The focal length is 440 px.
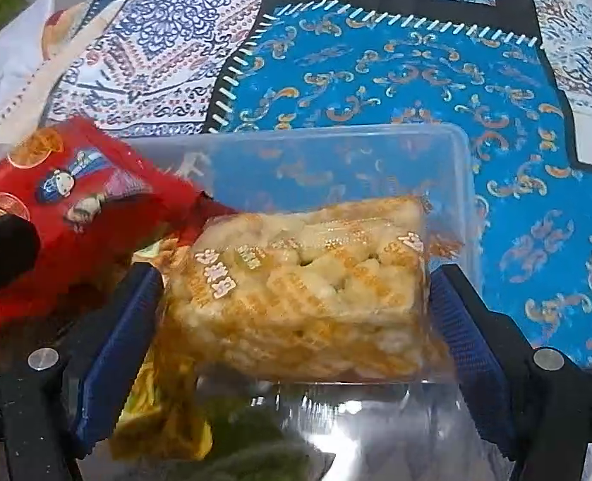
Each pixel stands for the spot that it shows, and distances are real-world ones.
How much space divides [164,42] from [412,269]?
1.055 ft

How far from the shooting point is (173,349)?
118 millimetres

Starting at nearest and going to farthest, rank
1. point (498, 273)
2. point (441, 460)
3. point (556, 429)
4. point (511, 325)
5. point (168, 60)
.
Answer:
point (556, 429)
point (511, 325)
point (441, 460)
point (498, 273)
point (168, 60)

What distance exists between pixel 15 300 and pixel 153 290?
65 millimetres

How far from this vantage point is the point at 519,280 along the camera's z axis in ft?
0.59

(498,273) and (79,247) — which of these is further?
(498,273)

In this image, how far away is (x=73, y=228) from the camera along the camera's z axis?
139 millimetres

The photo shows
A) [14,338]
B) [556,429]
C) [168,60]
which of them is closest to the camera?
[556,429]

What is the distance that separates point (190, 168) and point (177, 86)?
0.502ft

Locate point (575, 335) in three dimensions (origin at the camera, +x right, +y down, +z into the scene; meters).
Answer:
(0.120, 0.046, 0.159)

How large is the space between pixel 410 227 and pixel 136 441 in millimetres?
98

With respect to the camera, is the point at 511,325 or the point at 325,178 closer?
the point at 511,325

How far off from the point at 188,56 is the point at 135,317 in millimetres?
285

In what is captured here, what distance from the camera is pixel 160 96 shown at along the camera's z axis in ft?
0.99

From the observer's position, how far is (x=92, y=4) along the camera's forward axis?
54.1cm

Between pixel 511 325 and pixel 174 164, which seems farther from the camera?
pixel 174 164

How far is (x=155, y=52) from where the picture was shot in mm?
333

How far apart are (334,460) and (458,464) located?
0.164 ft

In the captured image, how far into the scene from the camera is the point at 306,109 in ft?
0.83

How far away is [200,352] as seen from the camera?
0.382ft

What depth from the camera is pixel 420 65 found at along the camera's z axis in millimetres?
254

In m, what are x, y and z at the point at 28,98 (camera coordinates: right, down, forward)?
(-0.262, -0.127, 0.351)

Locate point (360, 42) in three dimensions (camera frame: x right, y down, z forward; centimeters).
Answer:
(4.6, -13.6, 27.9)
